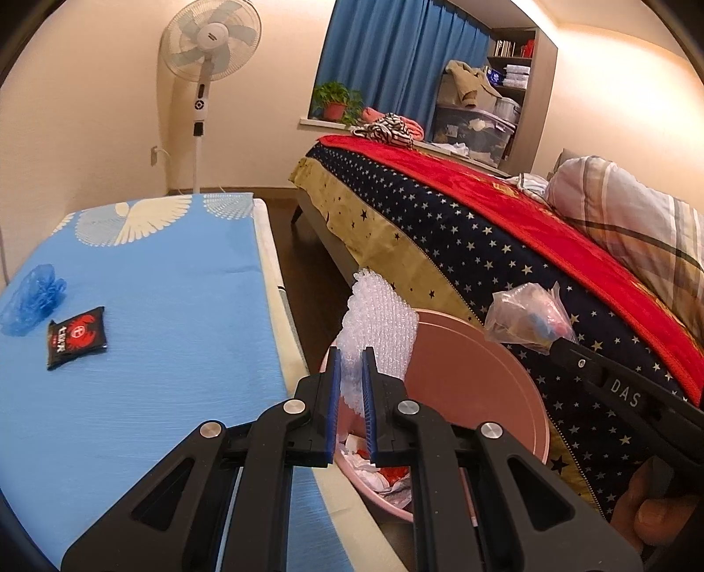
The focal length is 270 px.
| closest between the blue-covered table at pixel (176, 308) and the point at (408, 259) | The blue-covered table at pixel (176, 308). |
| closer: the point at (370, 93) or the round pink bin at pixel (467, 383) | The round pink bin at pixel (467, 383). |
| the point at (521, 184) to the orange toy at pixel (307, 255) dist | Can't see any orange toy. |
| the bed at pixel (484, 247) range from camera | 31.9 cm. |
